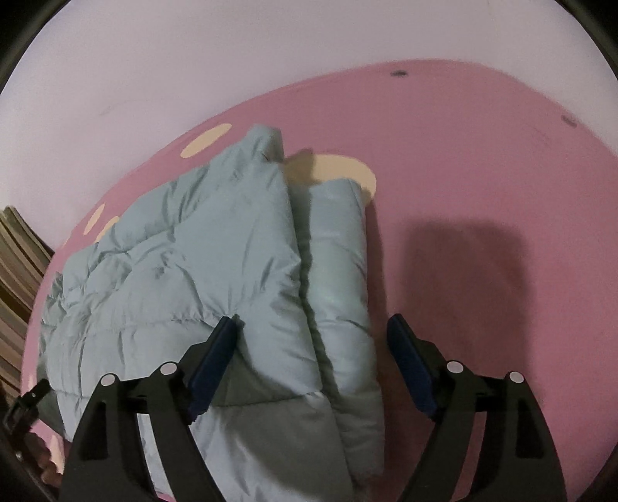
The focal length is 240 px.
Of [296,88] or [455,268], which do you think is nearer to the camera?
[455,268]

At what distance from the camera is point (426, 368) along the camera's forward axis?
0.069m

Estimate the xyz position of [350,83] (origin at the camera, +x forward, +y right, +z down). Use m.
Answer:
(0.308, 0.059, -0.285)

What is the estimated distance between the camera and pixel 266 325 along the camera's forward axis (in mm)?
99

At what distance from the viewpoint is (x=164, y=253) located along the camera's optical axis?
155 mm

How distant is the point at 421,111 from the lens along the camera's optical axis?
20.5cm

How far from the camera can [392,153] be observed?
0.170 meters

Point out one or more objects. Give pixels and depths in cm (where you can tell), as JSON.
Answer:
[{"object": "pale wall", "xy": [193, 58]}, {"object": "jacket", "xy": [201, 255], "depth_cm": 13.9}]

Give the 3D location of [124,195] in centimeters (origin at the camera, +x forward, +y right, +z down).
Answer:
(34.8, -37.1, -12.6)

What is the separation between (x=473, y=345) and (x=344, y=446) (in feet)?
0.230

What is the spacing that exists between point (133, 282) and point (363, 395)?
0.178 metres

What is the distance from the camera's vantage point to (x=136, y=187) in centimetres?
34.3

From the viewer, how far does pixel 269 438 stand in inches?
2.88

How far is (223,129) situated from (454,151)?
335 millimetres

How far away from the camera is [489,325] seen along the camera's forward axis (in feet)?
0.282

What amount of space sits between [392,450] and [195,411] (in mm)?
78

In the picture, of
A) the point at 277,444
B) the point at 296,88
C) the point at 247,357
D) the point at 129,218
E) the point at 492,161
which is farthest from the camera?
the point at 296,88

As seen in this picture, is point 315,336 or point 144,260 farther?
point 144,260
